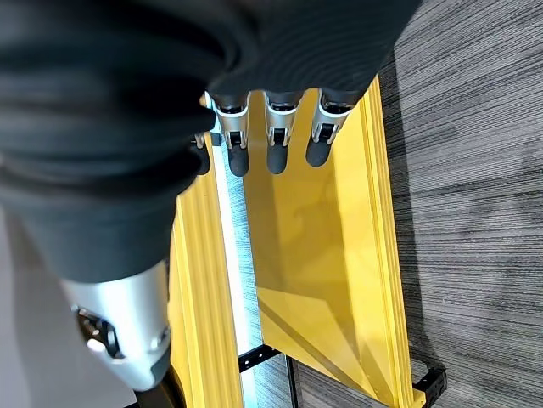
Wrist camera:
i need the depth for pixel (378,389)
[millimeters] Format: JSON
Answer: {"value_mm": 512}
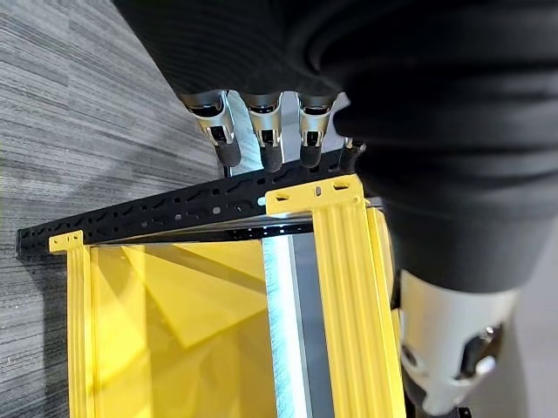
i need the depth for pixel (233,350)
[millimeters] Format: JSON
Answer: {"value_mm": 568}
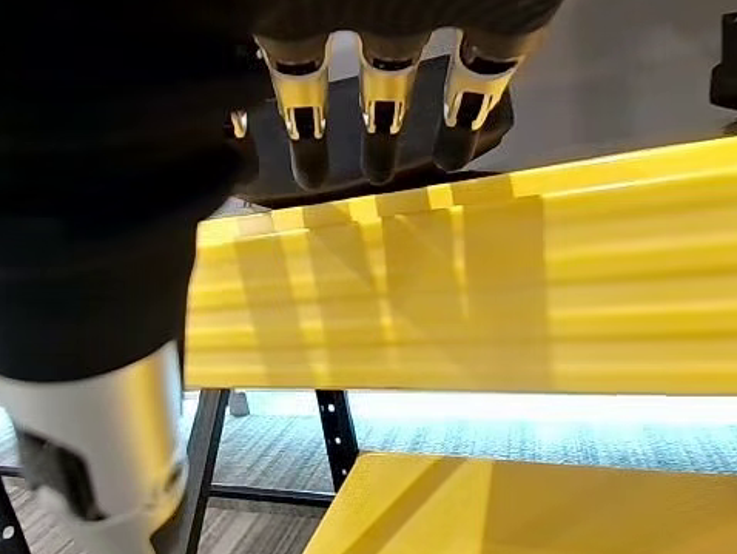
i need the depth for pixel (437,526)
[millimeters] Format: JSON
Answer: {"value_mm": 482}
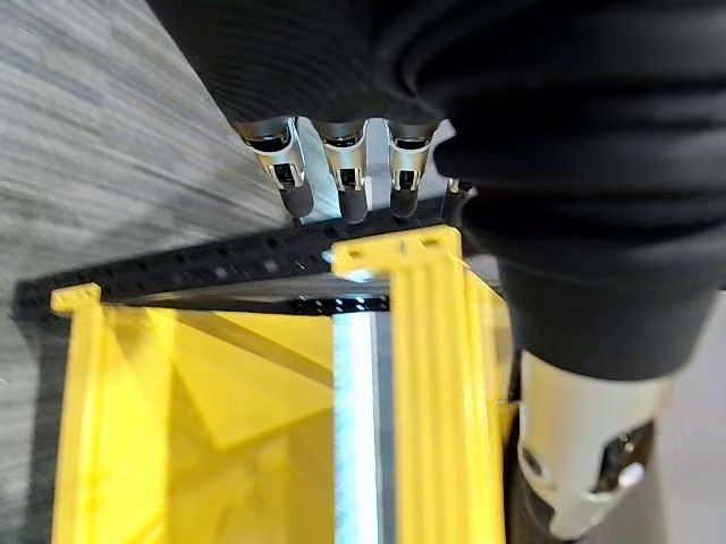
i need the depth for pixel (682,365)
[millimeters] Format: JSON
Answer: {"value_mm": 68}
